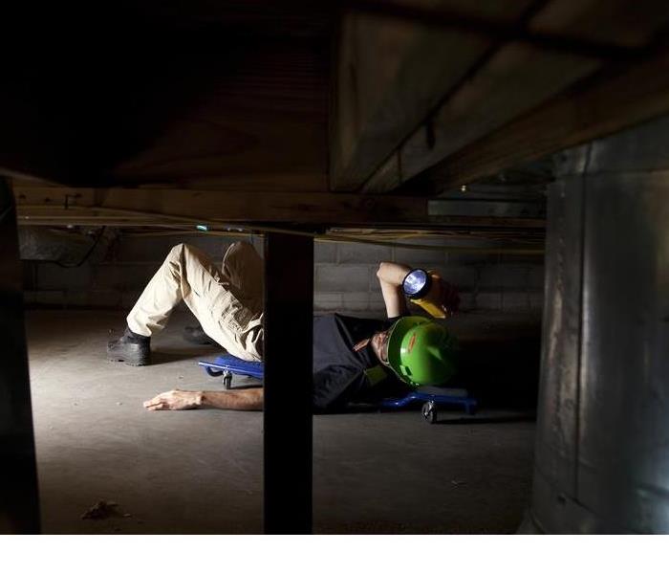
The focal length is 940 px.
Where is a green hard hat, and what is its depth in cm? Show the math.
Position in the image: (421, 351)
Edge pixels: (394, 324), (449, 379)
Apparent size = √((449 - 394)² + (379 - 324)²) = 78 px
True size ≈ 26.6 cm
Distance = focal length · true size / apparent size = 940 · 26.6 / 78 = 320.6 cm
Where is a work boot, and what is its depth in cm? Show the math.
Position in the image: (130, 349)
Edge pixels: (107, 348), (150, 349)
Apparent size = √((150 - 107)² + (349 - 348)²) = 43 px
True size ≈ 17.5 cm
Distance = focal length · true size / apparent size = 940 · 17.5 / 43 = 382.6 cm
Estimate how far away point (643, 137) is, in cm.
160.3
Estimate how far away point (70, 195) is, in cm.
197.0
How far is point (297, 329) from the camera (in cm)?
222.1
